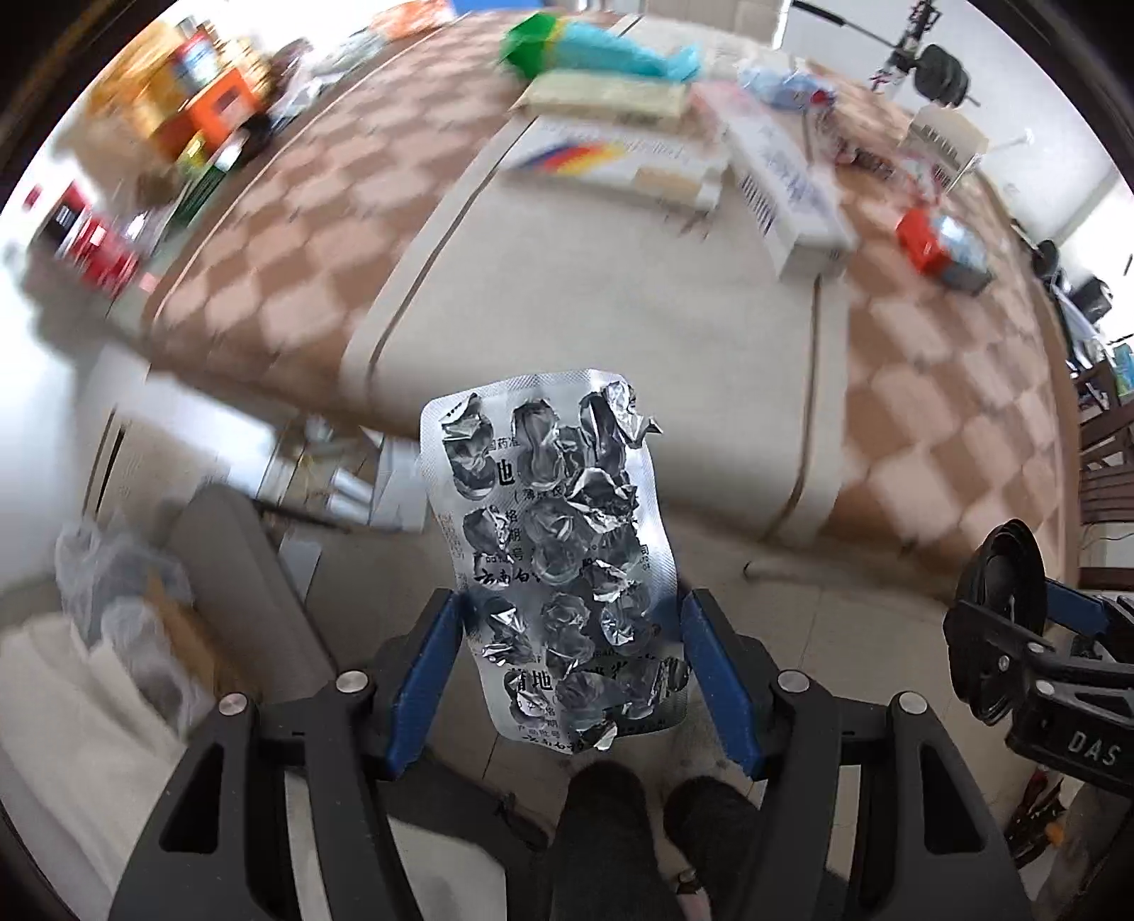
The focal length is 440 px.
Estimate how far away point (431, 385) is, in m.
0.23
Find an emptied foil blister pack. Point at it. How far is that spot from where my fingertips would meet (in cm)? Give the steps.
Where the fingertips would meet: at (570, 592), depth ≈ 13.1 cm
Emptied foil blister pack: at (537, 468), depth ≈ 13.3 cm
Ahead = object depth - fingertip depth = 13.3 - 13.1 = 0.2 cm
Right of the fingertips ≈ -1.0 cm
Down from the fingertips ≈ -3.8 cm
Straight-line distance = sqrt(ahead^2 + right^2 + down^2) = sqrt(0.2^2 + (-1.0)^2 + (-3.8)^2) = 3.9 cm
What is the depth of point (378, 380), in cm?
23.8
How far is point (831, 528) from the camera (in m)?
0.22
